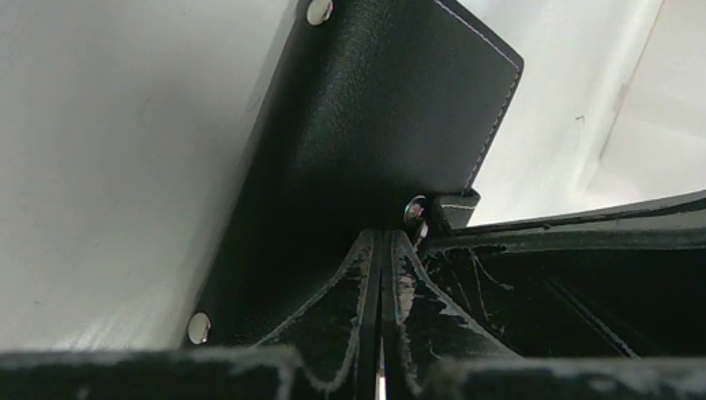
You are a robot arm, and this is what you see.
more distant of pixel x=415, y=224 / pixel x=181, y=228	Pixel x=415, y=224.
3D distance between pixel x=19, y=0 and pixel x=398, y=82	78 millimeters.
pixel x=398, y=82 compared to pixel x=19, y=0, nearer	Pixel x=19, y=0.
